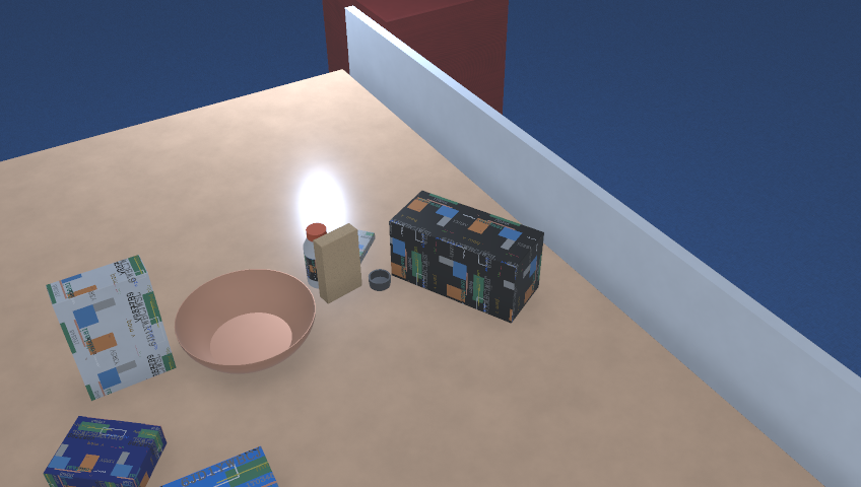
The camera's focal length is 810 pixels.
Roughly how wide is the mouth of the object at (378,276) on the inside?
2.9 cm.
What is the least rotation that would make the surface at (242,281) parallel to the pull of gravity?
25 degrees.
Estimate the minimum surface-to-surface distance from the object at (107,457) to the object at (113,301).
5.3 cm.
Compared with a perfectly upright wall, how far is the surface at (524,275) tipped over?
0 degrees.
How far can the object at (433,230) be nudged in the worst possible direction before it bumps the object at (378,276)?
0.9 cm.
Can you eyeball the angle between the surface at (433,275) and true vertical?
0 degrees.
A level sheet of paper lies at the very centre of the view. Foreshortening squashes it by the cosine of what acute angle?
51 degrees.
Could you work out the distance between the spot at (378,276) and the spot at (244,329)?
21.8 cm.
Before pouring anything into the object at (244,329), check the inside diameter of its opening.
18.8 cm.
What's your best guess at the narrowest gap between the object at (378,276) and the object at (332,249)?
1.0 cm.
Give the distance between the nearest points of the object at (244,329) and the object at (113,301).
1.1 cm.
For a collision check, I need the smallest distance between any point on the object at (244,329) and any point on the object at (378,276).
10.8 cm.
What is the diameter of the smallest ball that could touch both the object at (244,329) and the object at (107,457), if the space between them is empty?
9.6 cm.
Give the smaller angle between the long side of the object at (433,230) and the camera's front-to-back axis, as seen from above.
58 degrees.
